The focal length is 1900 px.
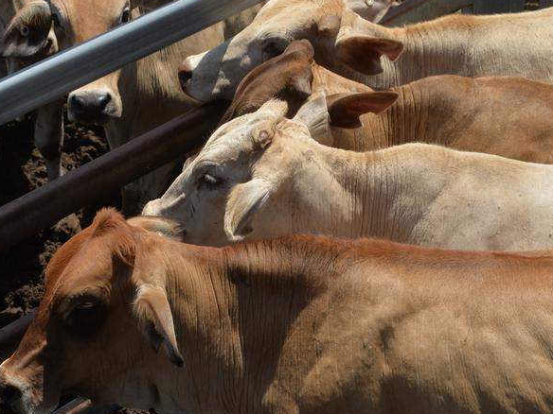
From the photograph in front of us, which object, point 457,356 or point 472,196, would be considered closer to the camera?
point 457,356

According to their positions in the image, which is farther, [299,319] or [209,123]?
[209,123]

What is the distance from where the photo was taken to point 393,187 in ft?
28.8

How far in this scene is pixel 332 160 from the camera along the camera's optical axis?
8.74 meters

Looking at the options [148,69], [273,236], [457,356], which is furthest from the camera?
[148,69]

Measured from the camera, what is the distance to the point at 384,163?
8791 mm

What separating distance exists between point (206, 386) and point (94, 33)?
4293 millimetres

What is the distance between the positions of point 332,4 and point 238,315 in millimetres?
3656

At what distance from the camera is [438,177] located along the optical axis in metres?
8.67

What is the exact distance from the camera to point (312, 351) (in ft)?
24.6

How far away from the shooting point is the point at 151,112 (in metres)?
12.7

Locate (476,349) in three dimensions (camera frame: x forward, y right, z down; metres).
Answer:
(7.15, 0.75, 0.53)

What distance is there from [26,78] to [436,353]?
1915 mm

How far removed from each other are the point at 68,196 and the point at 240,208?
108 centimetres

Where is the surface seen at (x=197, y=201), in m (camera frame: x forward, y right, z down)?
(8.54, -0.35, -0.02)

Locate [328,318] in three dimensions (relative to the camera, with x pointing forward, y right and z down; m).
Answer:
(7.47, 0.20, 0.44)

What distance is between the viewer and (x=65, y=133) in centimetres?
1476

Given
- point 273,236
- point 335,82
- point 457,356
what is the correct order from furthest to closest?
point 335,82 > point 273,236 > point 457,356

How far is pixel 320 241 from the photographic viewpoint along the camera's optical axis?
7630mm

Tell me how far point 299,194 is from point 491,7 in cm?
616

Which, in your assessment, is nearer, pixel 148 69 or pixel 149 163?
pixel 149 163

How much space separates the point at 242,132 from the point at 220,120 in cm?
172

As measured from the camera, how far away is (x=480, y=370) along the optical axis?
23.3 ft
